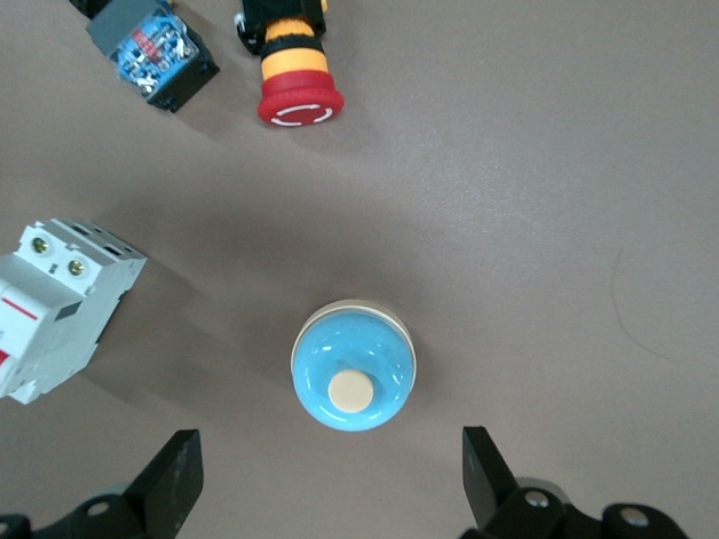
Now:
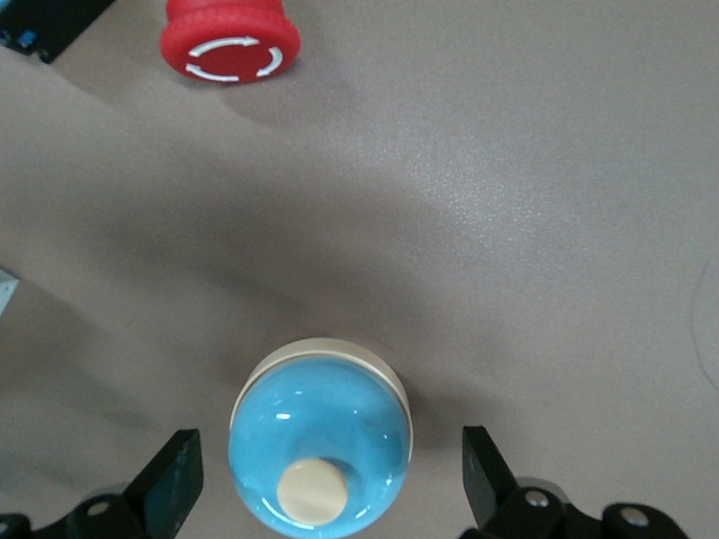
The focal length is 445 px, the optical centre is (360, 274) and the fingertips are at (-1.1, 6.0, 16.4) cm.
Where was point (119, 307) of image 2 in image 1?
[214, 277]
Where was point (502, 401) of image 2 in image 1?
[478, 344]
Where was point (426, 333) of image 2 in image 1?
[425, 296]
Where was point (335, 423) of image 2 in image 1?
[364, 351]
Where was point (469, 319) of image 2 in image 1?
[456, 287]
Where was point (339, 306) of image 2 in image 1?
[365, 277]
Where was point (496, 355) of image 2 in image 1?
[474, 312]
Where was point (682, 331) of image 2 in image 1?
[606, 296]
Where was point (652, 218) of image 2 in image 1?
[583, 217]
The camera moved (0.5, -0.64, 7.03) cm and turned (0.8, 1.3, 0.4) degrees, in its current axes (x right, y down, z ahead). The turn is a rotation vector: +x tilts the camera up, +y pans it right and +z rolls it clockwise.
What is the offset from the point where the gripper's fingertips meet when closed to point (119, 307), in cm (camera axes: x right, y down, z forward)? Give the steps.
Match in image 1: (214, 277)
Lens distortion: small
Corrected for the turn = (214, 277) rotated by (-0.8, -1.3, -0.4) degrees = (203, 284)
Parallax in x = 203 − 119 = 84 px
Pixels from centre = 203 − 360 = -157 px
Depth = (focal length × move right − pixels from centre × move ahead) / parallax = (445 × 0.5 − (-157) × 7.03) / 84 = (222.5 − (-1103.71)) / 84 = 1326.21 / 84 = 15.8 cm
Right of the camera = (x − centre x) × depth / focal length = (119 − 360) × 15.8 / 445 = -8.6 cm
Down from the camera = (y − centre y) × depth / focal length = (307 − 274) × 15.8 / 445 = 1.2 cm
Offset = (right, down, depth) − fingertips = (-8.6, 1.2, 15.8) − (-1.1, 6.0, 16.4) = (-7.5, -4.8, -0.6) cm
If I closed now, would that point be between the fingertips? no
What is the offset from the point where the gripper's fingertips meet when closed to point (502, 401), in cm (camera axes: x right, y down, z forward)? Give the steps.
Match in image 1: (478, 344)
Lens distortion: small
Corrected for the turn = (478, 344) rotated by (-0.8, -1.3, -0.4) degrees = (468, 349)
Parallax in y = 349 − 401 = -52 px
Pixels from centre = 349 − 274 = 75 px
Depth = (focal length × move down − pixels from centre × move ahead) / parallax = (445 × (-0.64) − 75 × 7.03) / (-52) = (-284.8 − 527.25) / (-52) = -812.05 / (-52) = 15.6 cm
Right of the camera = (x − centre x) × depth / focal length = (502 − 360) × 15.6 / 445 = 5.0 cm
Down from the camera = (y − centre y) × depth / focal length = (401 − 274) × 15.6 / 445 = 4.5 cm
Offset = (right, down, depth) − fingertips = (5.0, 4.5, 15.6) − (-1.1, 6.0, 16.4) = (6.1, -1.5, -0.8) cm
If I closed now, would that point be between the fingertips? no
